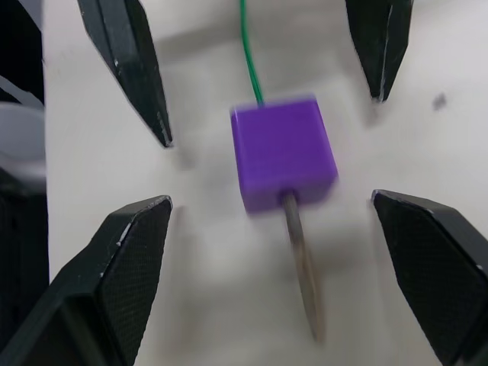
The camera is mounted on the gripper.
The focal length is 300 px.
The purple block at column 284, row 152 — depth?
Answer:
9.3 cm
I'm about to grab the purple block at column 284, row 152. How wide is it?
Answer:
2.9 cm
